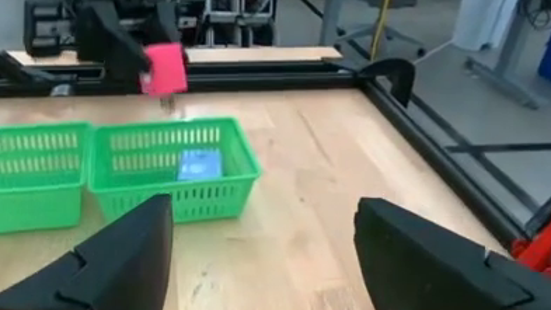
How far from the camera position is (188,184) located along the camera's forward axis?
0.40 meters

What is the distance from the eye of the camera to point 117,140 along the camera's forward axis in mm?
465

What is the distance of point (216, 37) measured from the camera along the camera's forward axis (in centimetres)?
235.6

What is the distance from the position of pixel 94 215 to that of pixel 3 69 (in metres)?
0.31

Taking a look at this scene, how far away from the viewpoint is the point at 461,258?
75 millimetres

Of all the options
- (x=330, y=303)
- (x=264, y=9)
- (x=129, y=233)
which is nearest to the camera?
(x=129, y=233)

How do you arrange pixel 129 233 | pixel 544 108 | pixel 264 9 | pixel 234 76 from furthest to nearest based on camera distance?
pixel 544 108, pixel 264 9, pixel 234 76, pixel 129 233

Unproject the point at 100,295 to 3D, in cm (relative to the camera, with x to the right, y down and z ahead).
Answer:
(-2.4, 1.9, 5.9)

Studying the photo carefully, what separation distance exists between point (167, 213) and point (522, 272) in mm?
63

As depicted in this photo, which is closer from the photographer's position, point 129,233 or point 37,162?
point 129,233

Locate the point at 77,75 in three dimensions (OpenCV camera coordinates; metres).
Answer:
(-0.295, -0.119, 0.637)

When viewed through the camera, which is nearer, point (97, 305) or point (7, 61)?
point (97, 305)

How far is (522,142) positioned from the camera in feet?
7.96

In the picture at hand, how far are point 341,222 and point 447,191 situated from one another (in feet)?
0.46

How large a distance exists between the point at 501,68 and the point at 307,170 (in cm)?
294.9

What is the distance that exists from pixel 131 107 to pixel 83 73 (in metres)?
0.10

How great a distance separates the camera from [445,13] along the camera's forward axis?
4178 mm

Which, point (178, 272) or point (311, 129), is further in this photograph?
point (311, 129)

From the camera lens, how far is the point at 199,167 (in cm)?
46.0

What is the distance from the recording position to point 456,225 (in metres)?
0.47

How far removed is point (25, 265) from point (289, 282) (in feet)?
0.73

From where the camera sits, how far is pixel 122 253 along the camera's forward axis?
0.233 feet

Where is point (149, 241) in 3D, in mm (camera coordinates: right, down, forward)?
(-23, 16, 80)
